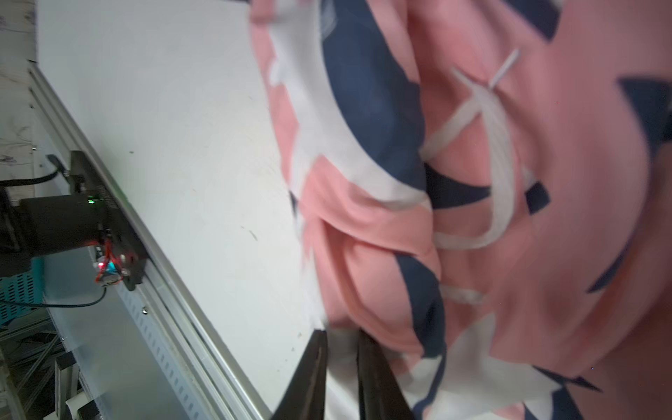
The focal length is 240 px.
Question: How far should I advance the hand so its fingertips are level with the cloth at (479, 180) (cm)? Format: JSON
Answer: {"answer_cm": 2.6}

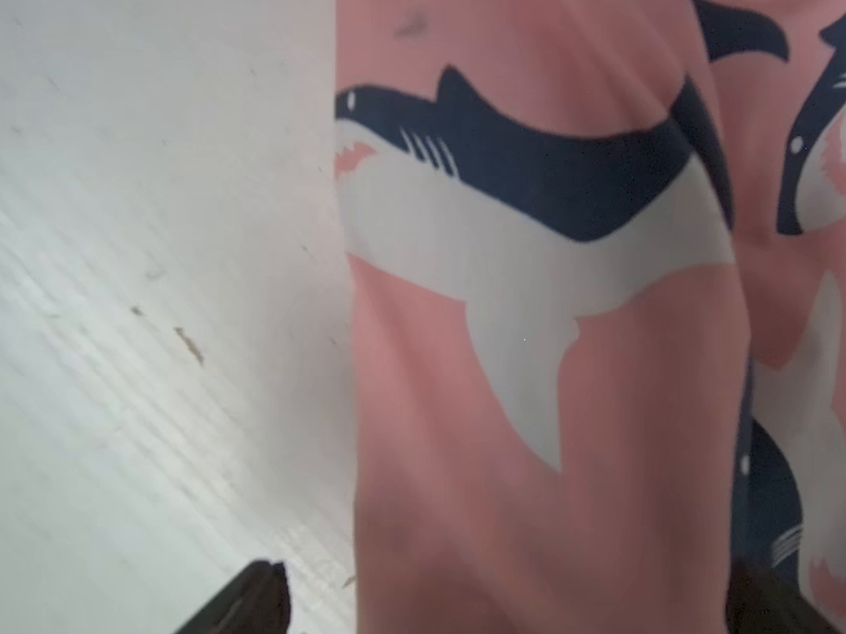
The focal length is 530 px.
Question: How far should I advance the hand so its fingertips are level with the cloth at (820, 214) (cm)? Format: JSON
Answer: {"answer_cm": 9.0}

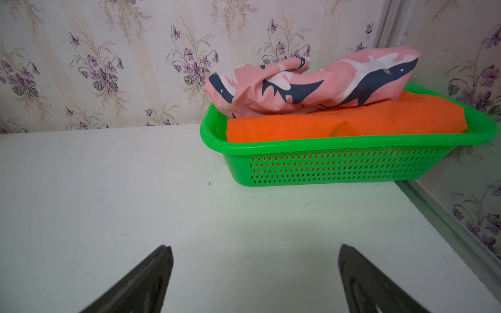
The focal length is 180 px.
Question: How far should I advance the hand so its fingertips are level with the cloth at (368, 77) (cm)? Format: JSON
Answer: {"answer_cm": 22.0}

